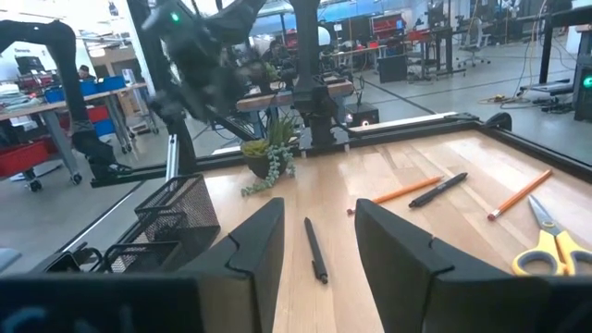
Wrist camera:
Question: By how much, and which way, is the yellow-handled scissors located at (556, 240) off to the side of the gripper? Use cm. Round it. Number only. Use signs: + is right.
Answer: 27

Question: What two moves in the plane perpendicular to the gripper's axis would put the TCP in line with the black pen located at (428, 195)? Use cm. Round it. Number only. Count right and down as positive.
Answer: (19, 15)

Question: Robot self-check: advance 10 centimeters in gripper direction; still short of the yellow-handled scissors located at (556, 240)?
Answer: yes

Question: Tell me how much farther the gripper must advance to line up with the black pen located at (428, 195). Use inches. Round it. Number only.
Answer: 13

